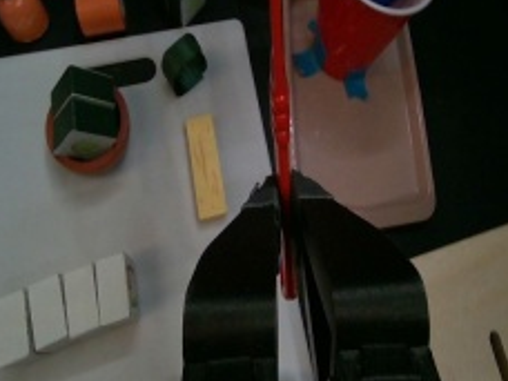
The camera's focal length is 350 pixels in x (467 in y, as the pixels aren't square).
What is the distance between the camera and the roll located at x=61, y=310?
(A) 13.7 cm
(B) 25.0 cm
(B)
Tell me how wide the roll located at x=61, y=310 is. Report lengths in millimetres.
22 mm
